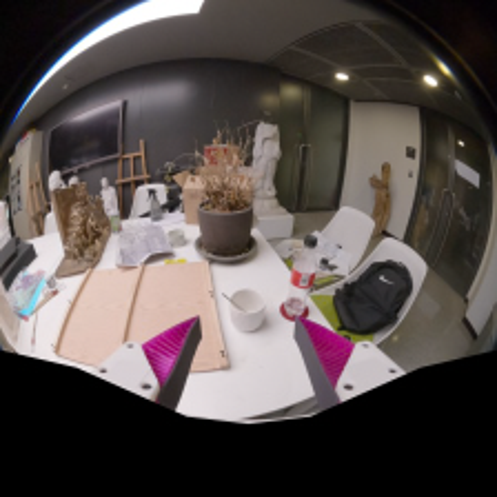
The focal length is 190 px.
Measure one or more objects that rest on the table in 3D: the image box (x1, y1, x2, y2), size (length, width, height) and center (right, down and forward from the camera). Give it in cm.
white cup: [229, 288, 266, 331], [9.1, 8.8, 8.8], [0.0, 16.7, 49.1] cm

